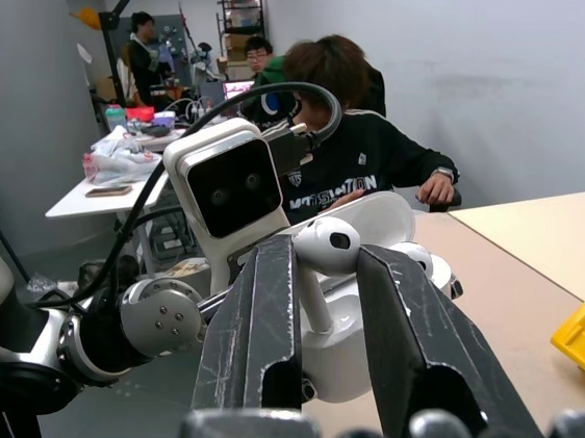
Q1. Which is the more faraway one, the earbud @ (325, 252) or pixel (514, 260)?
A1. I think pixel (514, 260).

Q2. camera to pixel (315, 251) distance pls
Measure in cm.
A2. Maybe 9.8 cm.

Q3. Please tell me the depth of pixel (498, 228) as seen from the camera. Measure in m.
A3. About 0.653 m from the camera.

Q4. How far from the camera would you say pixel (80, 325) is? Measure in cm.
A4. About 29.4 cm.

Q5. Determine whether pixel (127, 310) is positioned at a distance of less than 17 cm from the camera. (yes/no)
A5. No.

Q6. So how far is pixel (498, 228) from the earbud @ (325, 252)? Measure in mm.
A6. It's about 643 mm.

